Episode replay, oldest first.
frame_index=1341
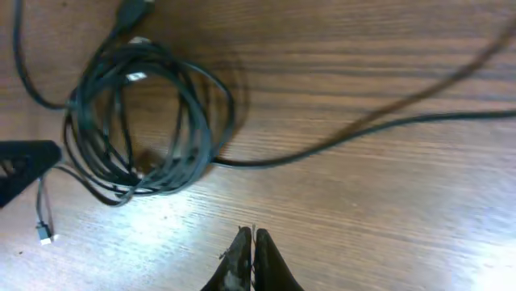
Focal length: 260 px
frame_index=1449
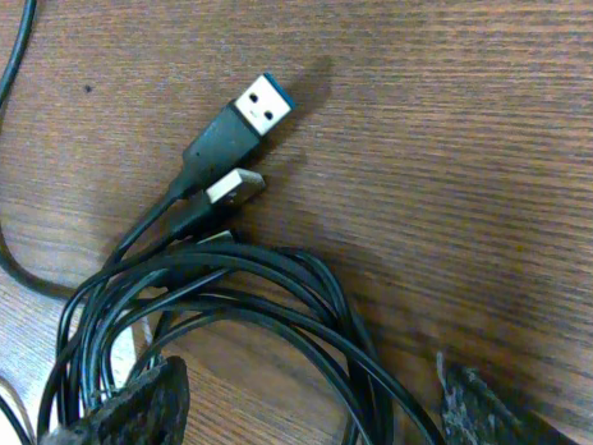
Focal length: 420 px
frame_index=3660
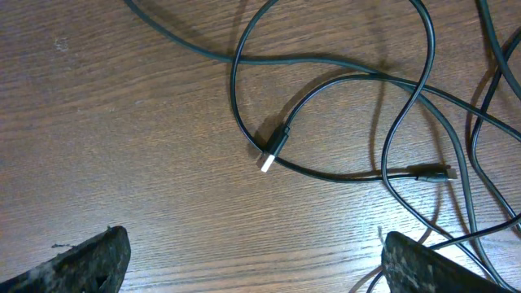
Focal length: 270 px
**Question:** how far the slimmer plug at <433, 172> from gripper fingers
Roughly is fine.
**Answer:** 158 mm

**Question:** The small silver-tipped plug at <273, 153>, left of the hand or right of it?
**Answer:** right

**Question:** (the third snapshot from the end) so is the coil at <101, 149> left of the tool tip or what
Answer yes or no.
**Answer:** yes

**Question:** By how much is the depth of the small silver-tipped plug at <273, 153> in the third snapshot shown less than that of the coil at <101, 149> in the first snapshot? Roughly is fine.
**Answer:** 30 mm

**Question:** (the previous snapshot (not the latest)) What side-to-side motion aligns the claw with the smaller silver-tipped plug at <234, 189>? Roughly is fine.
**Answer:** 25 mm left

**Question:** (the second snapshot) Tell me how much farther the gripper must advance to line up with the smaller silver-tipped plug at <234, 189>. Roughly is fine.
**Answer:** 41 mm

